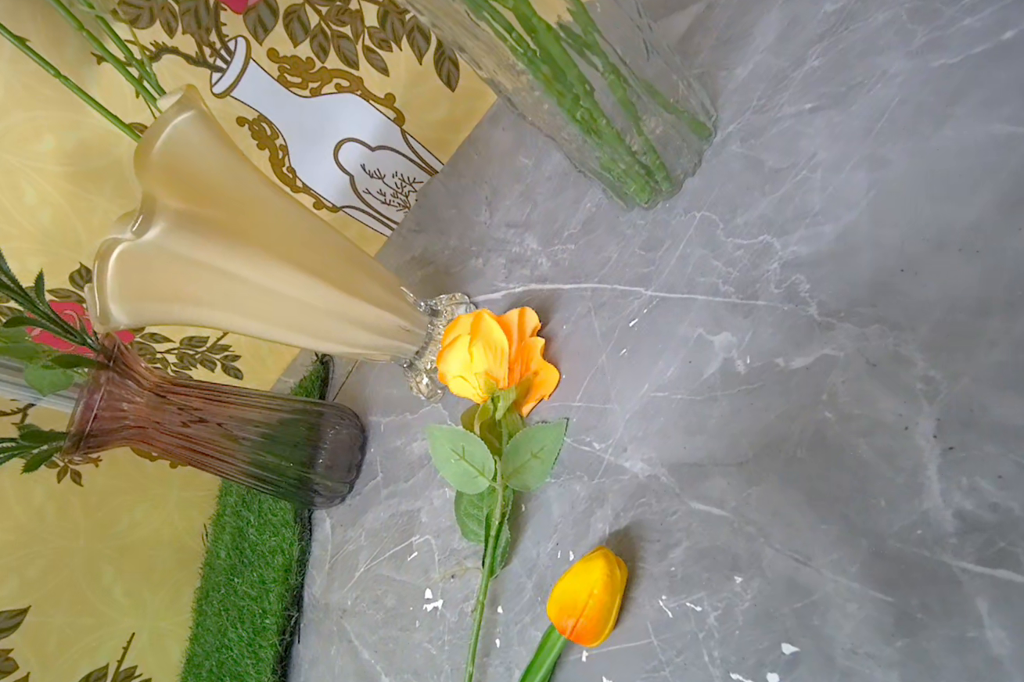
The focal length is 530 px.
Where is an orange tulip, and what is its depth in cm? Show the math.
Location: (583, 602)
Endpoints: (564, 637), (617, 557)
Size in the image = √((617 − 564)² + (637 − 557)²) = 96 px
Actual size ≈ 4.4 cm
Distance = focal length × actual size ÷ size in the image = 530 × 4.4 ÷ 96 = 24.3 cm
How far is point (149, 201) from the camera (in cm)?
27.6
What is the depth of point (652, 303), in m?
0.307
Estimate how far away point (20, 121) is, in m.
0.514
